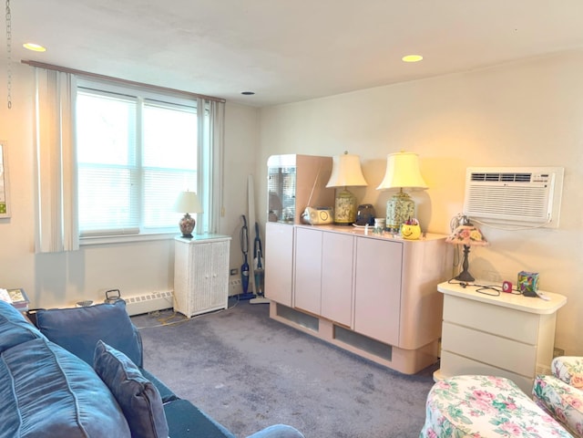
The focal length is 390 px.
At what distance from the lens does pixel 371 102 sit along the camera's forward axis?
3867 mm

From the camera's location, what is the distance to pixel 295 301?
3924 millimetres

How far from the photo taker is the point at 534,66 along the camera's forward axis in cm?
283

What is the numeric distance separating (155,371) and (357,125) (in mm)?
2899

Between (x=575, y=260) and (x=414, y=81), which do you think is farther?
(x=414, y=81)

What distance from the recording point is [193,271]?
4195 millimetres

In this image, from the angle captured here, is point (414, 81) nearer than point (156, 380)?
No

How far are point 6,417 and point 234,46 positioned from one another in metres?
2.52

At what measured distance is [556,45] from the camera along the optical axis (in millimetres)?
2578

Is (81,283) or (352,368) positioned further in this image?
(81,283)

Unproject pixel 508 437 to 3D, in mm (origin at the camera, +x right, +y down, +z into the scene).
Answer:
(920, 924, 1664)

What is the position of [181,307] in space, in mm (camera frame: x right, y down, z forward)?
(-1198, 969, 4289)

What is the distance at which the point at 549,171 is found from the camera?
9.02 feet

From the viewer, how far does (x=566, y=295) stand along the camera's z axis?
274 cm

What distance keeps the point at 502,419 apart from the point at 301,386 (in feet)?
4.63

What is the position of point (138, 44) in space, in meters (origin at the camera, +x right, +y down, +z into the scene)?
(-1.10, -1.25, 2.81)

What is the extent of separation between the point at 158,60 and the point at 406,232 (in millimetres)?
2411

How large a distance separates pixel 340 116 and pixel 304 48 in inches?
57.5

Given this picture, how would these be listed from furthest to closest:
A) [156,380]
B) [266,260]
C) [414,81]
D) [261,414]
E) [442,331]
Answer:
[266,260], [414,81], [442,331], [261,414], [156,380]

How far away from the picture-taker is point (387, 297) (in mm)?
3121

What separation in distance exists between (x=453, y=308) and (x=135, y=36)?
115 inches

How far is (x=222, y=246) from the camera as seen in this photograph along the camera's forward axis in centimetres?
444

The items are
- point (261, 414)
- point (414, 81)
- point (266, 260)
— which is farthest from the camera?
point (266, 260)
